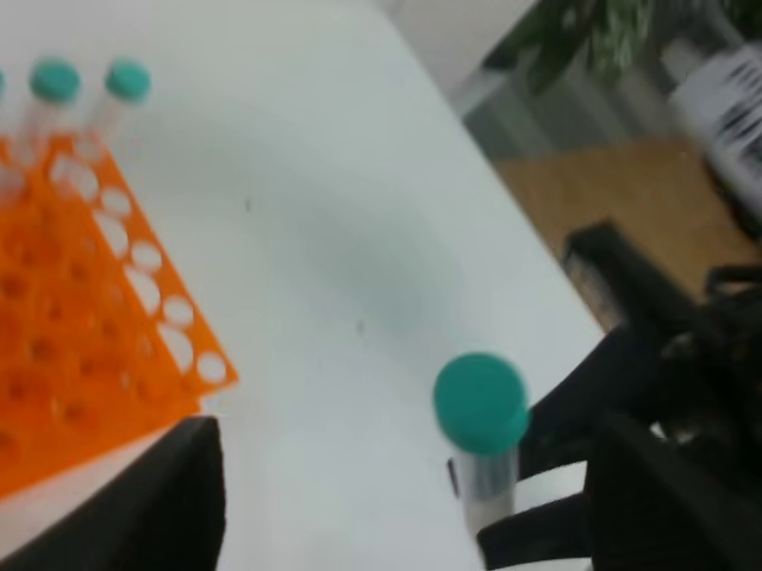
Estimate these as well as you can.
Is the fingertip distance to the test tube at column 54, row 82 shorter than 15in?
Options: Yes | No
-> Yes
